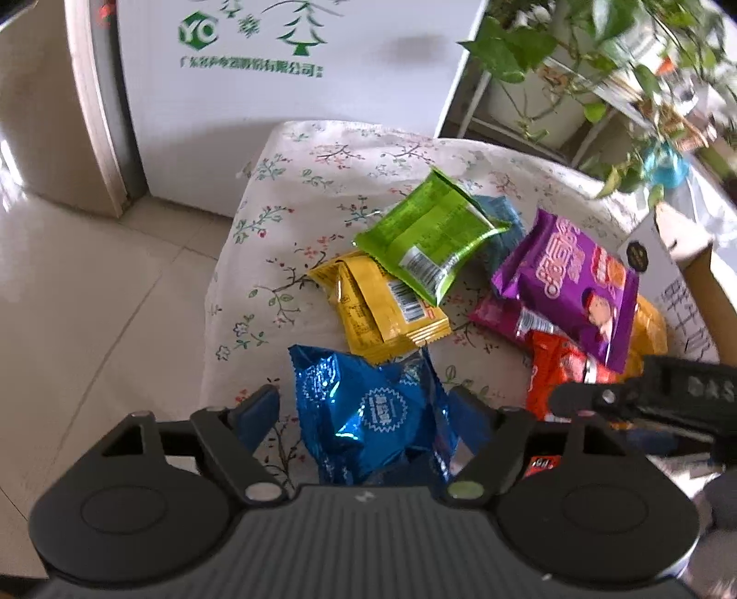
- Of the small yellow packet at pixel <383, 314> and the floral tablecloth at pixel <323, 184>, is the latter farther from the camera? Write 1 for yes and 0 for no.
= 1
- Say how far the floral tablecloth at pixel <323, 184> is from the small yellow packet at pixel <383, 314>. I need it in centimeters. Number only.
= 15.2
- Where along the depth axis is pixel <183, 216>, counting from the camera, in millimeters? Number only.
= 610
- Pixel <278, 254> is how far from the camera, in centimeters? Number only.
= 23.6
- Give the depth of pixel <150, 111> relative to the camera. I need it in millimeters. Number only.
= 421
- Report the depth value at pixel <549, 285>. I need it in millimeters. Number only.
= 191
